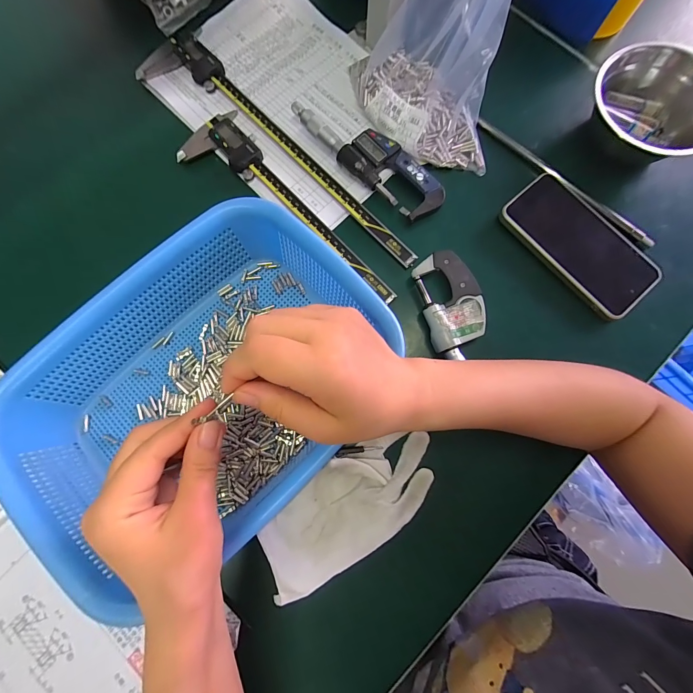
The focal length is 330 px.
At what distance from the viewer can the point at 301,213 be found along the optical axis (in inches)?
13.66

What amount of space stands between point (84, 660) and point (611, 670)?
366mm

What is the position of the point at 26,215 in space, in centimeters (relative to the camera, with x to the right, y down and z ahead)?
(-33.9, -13.8, 35.3)

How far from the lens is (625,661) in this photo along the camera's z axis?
18.5 cm

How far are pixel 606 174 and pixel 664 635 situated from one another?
15.92 inches

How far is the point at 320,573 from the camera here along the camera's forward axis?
279mm

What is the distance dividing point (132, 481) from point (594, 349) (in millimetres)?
402

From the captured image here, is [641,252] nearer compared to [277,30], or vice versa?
[641,252]

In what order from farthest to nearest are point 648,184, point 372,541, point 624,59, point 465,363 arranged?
point 648,184 → point 624,59 → point 372,541 → point 465,363

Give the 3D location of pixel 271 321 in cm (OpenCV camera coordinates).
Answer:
(-4.1, -1.4, 18.1)

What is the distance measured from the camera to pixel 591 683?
7.15 inches

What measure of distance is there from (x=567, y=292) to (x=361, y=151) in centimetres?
25.1

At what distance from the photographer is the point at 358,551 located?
28.4 centimetres

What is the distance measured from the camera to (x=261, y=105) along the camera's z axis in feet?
1.234

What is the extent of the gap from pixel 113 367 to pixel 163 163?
22.3 cm

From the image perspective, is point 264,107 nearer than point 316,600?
No

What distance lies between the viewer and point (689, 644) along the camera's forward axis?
7.11 inches

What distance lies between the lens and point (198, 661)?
182 mm

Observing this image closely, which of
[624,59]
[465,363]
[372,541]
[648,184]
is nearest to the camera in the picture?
[465,363]

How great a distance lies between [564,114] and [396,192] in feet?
0.687

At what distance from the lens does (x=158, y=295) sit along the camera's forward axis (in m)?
0.291

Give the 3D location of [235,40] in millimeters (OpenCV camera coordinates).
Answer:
(-129, -356, 389)

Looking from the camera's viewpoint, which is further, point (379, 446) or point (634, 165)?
point (634, 165)
